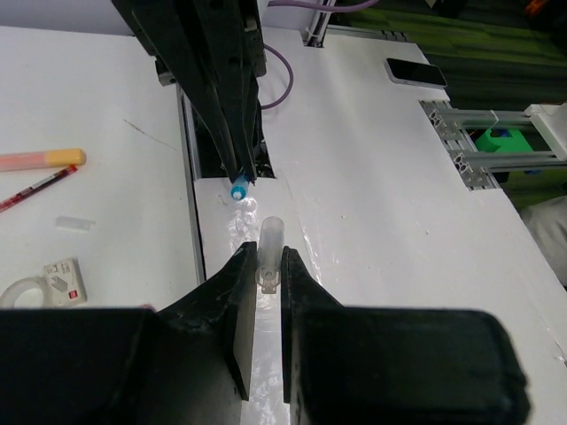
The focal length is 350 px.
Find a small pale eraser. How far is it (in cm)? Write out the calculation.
Position in the image: (76, 223)
Edges: (55, 220), (90, 226)
Size in pixels = sqrt((90 - 55)**2 + (226 - 220)**2) = 36 px
Physical size ~ 4.3 cm
Depth = focal length * physical size / size in pixels = 350 * 4.3 / 36 = 41.8 cm
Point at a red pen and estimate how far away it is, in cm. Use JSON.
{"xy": [34, 188], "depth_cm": 44.7}
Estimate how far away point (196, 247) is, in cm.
47.1
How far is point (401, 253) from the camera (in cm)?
55.1
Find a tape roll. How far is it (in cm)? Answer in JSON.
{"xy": [19, 289], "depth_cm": 38.0}
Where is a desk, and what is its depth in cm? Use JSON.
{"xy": [89, 97], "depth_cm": 55.2}
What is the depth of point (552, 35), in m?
3.33
